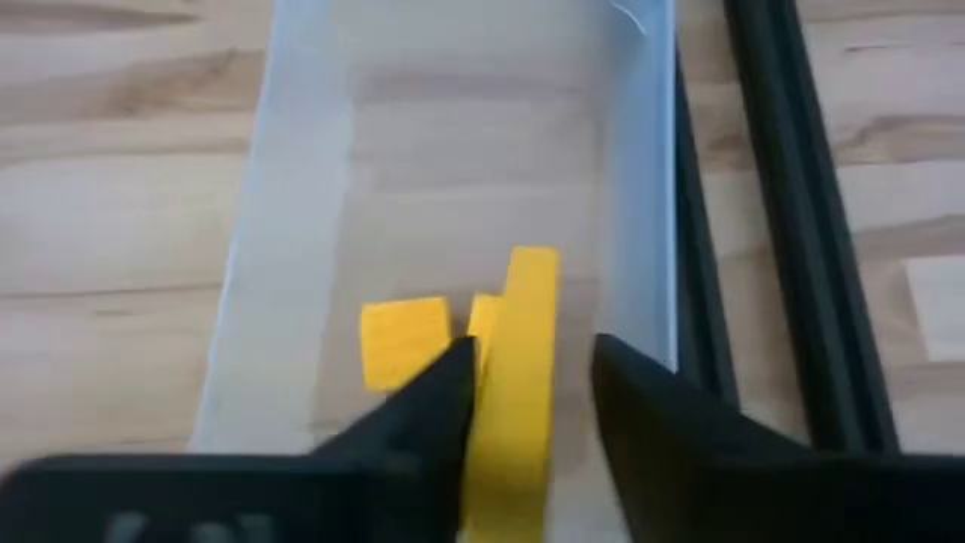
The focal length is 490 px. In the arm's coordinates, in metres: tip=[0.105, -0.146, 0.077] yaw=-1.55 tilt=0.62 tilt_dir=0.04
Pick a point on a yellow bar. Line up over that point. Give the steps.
Yellow bar: pixel (513, 392)
Spot straight below the gripper: (536, 359)
Gap right in the image ≈ -0.005 m
Gap up in the image ≈ -0.008 m
Image right, in the arm's axes = (cos(yaw), sin(yaw)) = (cos(-1.55), sin(-1.55)) = (0.021, -1.000)
Image up, in the arm's axes = (-sin(yaw), cos(yaw)) = (1.000, 0.021)
Move = gap right × image right + gap up × image up = -0.005 × (0.021, -1.000) + (-0.008) × (1.000, 0.021) = (-0.008, 0.005) m
Goal = tip + move = (0.105, -0.146) + (-0.008, 0.005) = (0.097, -0.141) m
Length of the move = √((-0.008)² + 0.005²) = 0.009 m
Already lined up (within 0.02 m)? 0.009 < 0.02, so yes
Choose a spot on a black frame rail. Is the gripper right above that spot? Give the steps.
Black frame rail: pixel (784, 227)
Spot straight below the gripper: (536, 359)
Gap right in the image ≈ 0.106 m
Gap up in the image ≈ 0.059 m
Image right, in the arm's axes = (cos(yaw), sin(yaw)) = (cos(-1.55), sin(-1.55)) = (0.021, -1.000)
Image up, in the arm's axes = (-sin(yaw), cos(yaw)) = (1.000, 0.021)
Move = gap right × image right + gap up × image up = 0.106 × (0.021, -1.000) + 0.059 × (1.000, 0.021) = (0.061, -0.105) m
Goal = tip + move = (0.105, -0.146) + (0.061, -0.105) = (0.166, -0.251) m
Length of the move = √(0.061² + (-0.105)²) = 0.121 m
Lined up (within 0.02 m)? 0.121 ≥ 0.02, so no
